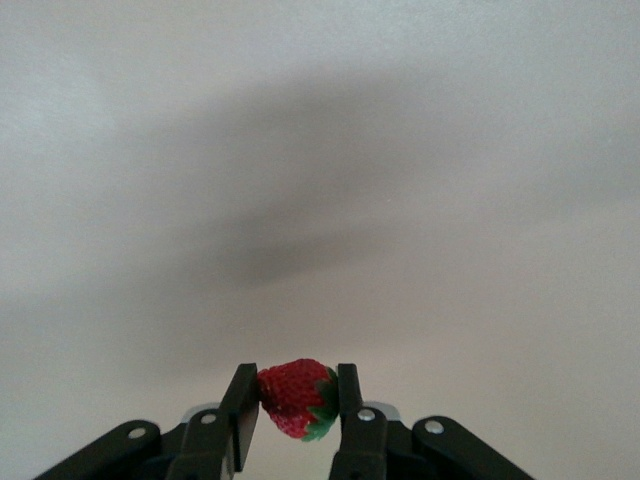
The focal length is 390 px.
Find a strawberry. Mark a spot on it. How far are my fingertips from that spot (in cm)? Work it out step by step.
Where the fingertips would meet: pixel (297, 382), depth ≈ 16.4 cm
Strawberry: pixel (298, 390), depth ≈ 15.1 cm
Forward = object depth − fingertip depth = 15.1 − 16.4 = -1.3 cm
Right of the fingertips ≈ 0.1 cm
Down from the fingertips ≈ -0.1 cm
Total distance = √(forward² + right² + down²) = √((-1.3)² + 0.1² + (-0.1)²) = 1.3 cm
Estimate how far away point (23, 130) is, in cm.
31.0
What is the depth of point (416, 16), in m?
0.249
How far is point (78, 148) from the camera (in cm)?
31.4
